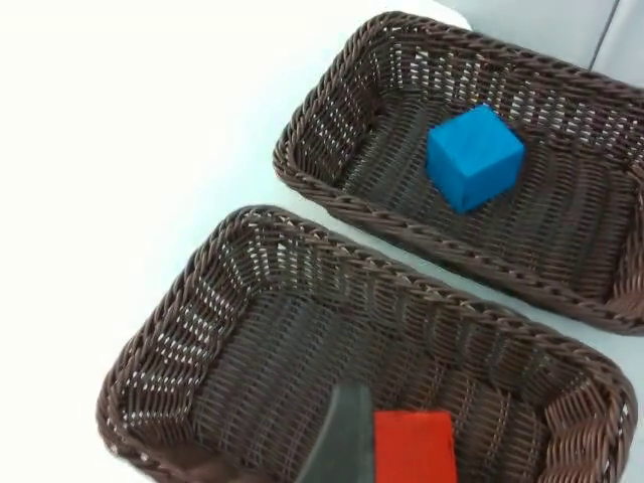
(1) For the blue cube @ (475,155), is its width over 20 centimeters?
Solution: No
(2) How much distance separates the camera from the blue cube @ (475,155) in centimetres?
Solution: 43.1 centimeters
